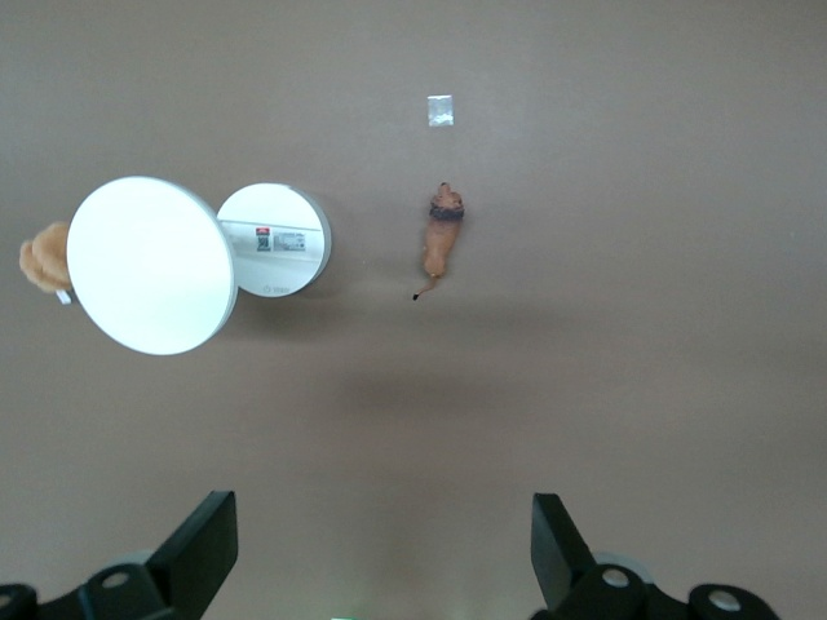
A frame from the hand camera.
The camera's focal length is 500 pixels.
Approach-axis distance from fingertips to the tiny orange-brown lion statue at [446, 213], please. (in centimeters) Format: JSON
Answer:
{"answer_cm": 32.0}
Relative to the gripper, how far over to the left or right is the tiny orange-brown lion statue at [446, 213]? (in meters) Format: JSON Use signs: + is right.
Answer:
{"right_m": 0.037}
